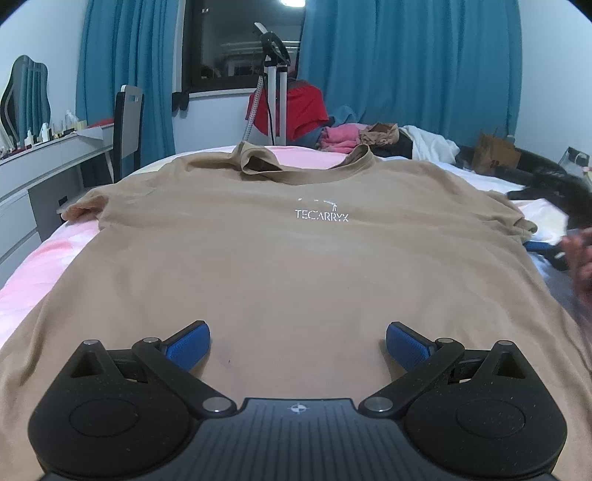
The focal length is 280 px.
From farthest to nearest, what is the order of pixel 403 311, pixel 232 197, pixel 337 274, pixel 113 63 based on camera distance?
1. pixel 113 63
2. pixel 232 197
3. pixel 337 274
4. pixel 403 311

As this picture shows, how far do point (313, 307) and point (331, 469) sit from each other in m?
0.141

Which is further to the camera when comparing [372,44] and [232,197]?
[372,44]

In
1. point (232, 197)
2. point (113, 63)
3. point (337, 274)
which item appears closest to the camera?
point (337, 274)

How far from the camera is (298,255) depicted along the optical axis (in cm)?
23.7

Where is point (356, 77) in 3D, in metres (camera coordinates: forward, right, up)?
(1.371, 0.347, 1.070)

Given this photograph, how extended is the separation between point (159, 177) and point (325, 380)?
1.232ft

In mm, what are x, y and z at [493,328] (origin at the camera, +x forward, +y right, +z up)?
(165, 145, -53)

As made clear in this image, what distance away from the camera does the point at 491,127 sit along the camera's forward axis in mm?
1514

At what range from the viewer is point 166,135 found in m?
1.455

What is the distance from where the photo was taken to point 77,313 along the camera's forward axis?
0.151m

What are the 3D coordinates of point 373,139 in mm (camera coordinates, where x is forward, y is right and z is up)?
(1291, 382, 606)

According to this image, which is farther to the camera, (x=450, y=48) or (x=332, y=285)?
(x=450, y=48)

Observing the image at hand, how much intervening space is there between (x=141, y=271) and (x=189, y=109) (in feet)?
5.497

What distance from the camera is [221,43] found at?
1.385m

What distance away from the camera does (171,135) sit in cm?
147.6

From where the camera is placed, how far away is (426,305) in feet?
0.612

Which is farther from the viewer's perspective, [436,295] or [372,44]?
[372,44]

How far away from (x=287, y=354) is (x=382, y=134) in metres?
1.339

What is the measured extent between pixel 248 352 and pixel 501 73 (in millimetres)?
2370

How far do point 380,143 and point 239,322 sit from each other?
4.168ft

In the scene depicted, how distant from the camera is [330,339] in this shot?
159mm

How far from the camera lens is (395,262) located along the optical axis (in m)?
0.235
